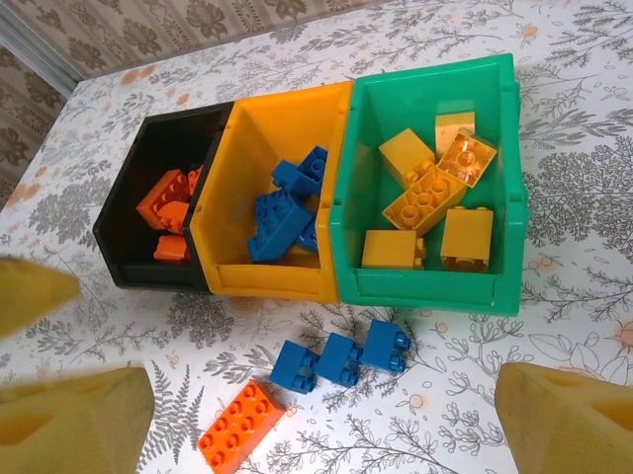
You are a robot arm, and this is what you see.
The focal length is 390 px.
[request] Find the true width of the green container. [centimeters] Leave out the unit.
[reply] 11.9
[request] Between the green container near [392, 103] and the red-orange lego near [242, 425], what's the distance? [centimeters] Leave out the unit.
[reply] 28.2
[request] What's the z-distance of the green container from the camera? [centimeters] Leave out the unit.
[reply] 32.6
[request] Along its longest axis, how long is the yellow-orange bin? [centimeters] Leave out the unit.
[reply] 18.3
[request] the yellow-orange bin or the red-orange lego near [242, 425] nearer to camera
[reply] red-orange lego
